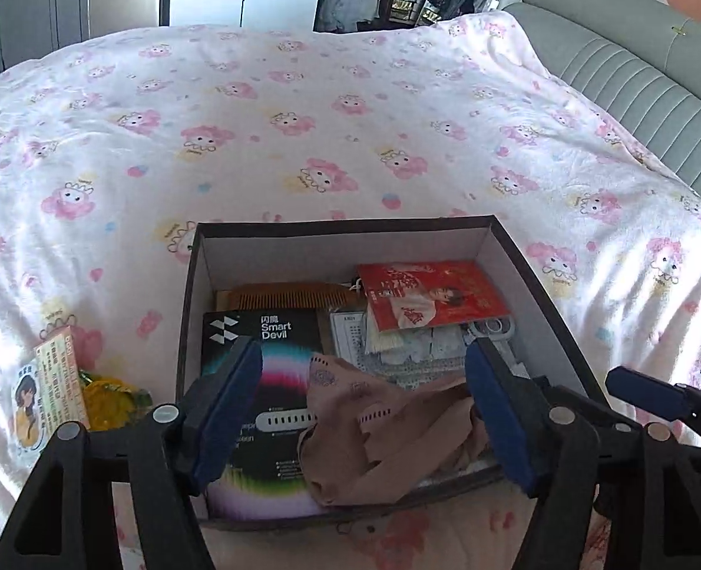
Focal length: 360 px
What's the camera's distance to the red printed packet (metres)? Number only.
0.319

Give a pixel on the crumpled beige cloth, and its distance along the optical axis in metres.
(379, 431), 0.217 m

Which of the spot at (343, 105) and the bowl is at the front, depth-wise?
Not in this picture

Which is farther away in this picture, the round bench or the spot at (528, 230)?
Round bench not visible

